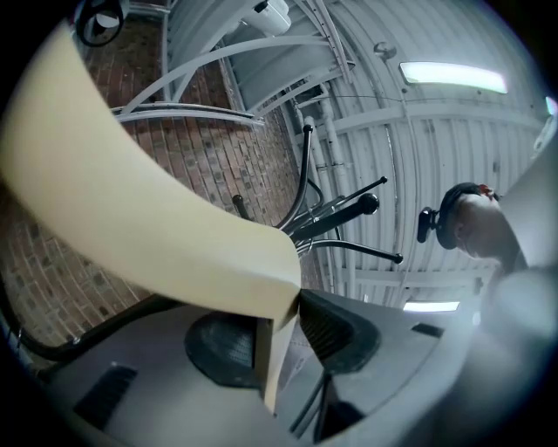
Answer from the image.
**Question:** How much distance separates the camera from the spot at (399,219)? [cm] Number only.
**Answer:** 126.7

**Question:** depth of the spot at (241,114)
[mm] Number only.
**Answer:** 621

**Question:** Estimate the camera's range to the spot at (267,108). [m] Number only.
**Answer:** 0.612

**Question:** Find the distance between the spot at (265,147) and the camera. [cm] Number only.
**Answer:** 92.5

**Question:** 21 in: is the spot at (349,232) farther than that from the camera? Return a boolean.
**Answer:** true

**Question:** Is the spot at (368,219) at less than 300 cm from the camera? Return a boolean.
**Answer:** true

